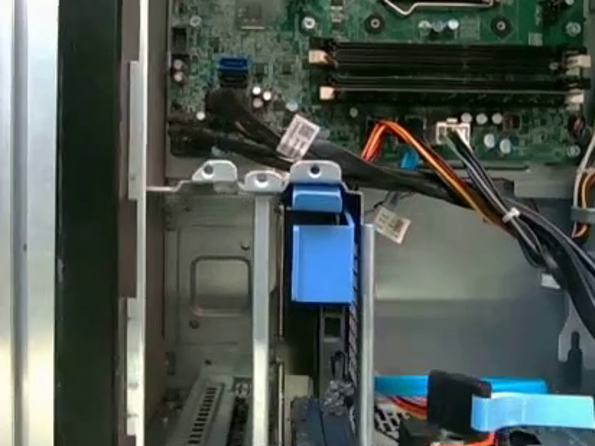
Can you tell how far pixel (503, 12) is from the camera? Report lengths in mm. A rough figure will do. 336 mm.
Can you tell how far pixel (195, 94) is from the camera? Report lengths in mm. A rough figure will do. 330 mm.
Can you tell how far pixel (465, 367) is from the camera? Report lengths in mm. A rough figure will do. 361 mm.
Can you tell how far pixel (472, 218) is from the camera? Report lengths in mm. A rough figure will do. 357 mm.
Can you tell how far pixel (309, 247) is from the camera? Report lengths in mm. A rough figure will do. 196 mm.
